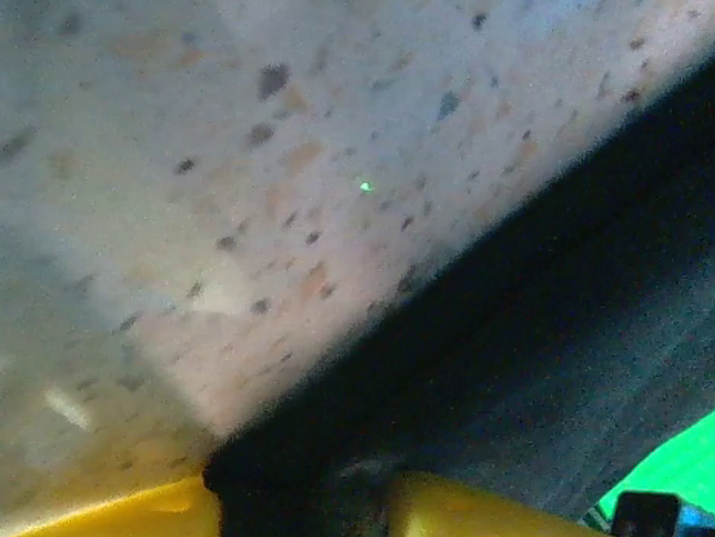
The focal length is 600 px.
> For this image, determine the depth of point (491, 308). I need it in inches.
Approx. 3.8 in
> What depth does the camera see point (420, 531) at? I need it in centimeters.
Approx. 7.2 cm
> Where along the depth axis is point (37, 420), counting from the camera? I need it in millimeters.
Approx. 53 mm
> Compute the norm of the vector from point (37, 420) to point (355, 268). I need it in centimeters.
Approx. 3.5 cm
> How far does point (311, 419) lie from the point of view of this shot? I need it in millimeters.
Approx. 87 mm
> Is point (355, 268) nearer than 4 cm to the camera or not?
No
